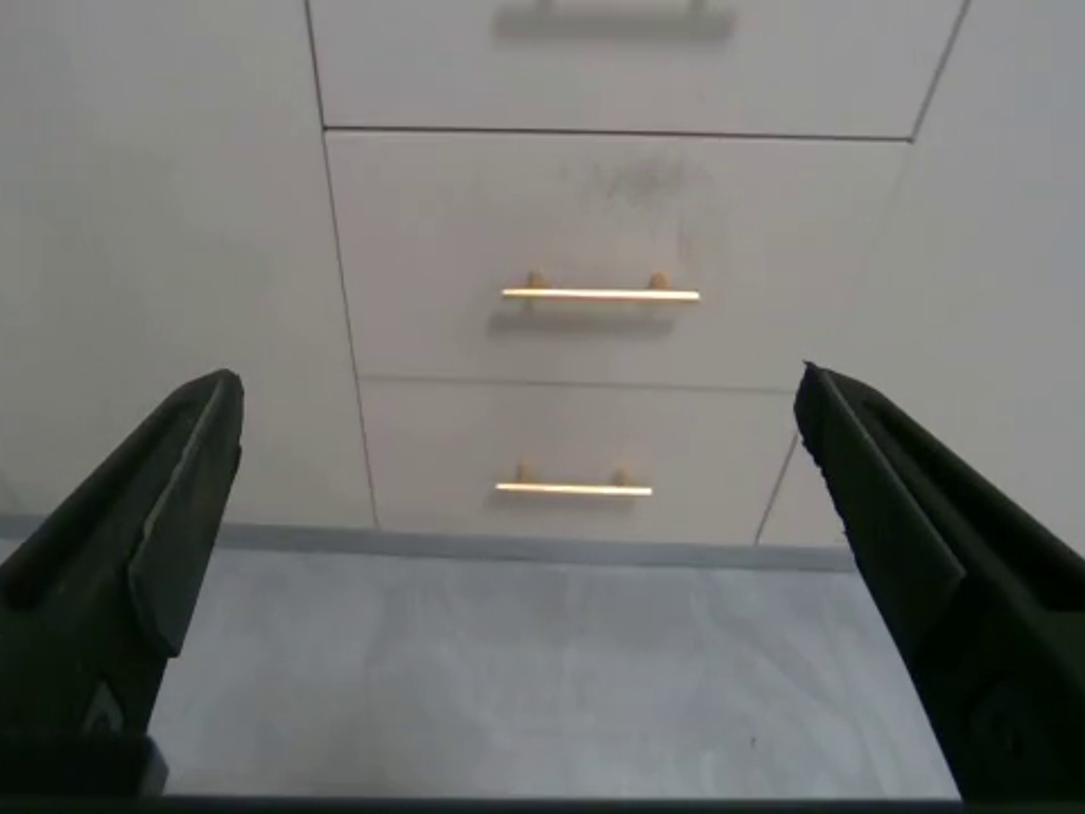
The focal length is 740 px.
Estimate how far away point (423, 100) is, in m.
0.530
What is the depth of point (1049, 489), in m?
0.809
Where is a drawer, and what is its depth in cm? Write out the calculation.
Position in the image: (640, 66)
Opposite edges: (319, 68), (936, 68)
Size in pixels = 936 - 319 = 617 px
Real size ≈ 42.8 cm
Distance = focal length · real size / size in pixels = 740 · 42.8 / 617 = 51.3 cm
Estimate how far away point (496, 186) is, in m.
0.575
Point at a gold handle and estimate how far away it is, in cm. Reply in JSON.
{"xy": [661, 292], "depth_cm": 63.2}
